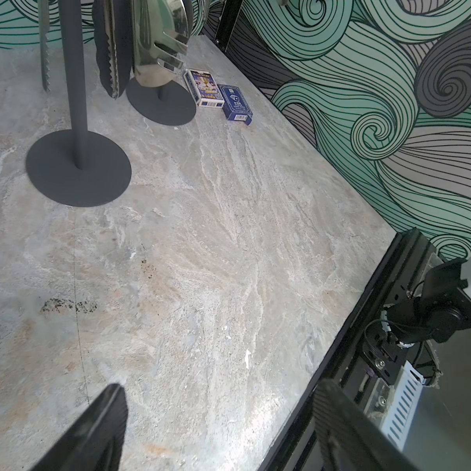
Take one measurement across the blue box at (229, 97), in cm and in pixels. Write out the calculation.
Physical span ≈ 10.4 cm
Edge pixels: (222, 84), (243, 121)
Span in pixels = √((243 − 222)² + (121 − 84)²) = 43 px
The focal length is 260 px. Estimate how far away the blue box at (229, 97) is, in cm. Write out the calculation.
Depth = focal length × physical span ÷ span in pixels = 260 × 10.4 ÷ 43 = 62.9 cm
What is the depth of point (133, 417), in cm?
28.4
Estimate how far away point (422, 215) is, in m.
0.65
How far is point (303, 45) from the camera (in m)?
0.66
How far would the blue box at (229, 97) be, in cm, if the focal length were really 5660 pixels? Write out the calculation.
Depth = focal length × physical span ÷ span in pixels = 5660 × 10.4 ÷ 43 = 1368.9 cm
